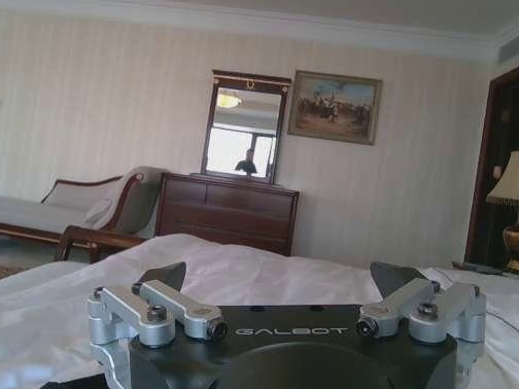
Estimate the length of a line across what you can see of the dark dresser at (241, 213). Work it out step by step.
Physical size ≈ 111.8 cm
Endpoints: (159, 200), (293, 222)
Apparent size = sqrt((293 - 159)^2 + (222 - 200)^2) = 136 px
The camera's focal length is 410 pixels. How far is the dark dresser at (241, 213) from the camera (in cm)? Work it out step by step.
Depth = focal length * physical size / apparent size = 410 * 111.8 / 136 = 337.0 cm
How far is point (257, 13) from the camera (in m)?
3.740
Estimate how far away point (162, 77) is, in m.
3.835
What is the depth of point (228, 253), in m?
1.593
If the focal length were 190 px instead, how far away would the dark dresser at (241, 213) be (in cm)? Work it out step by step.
Depth = focal length * physical size / apparent size = 190 * 111.8 / 136 = 156.2 cm
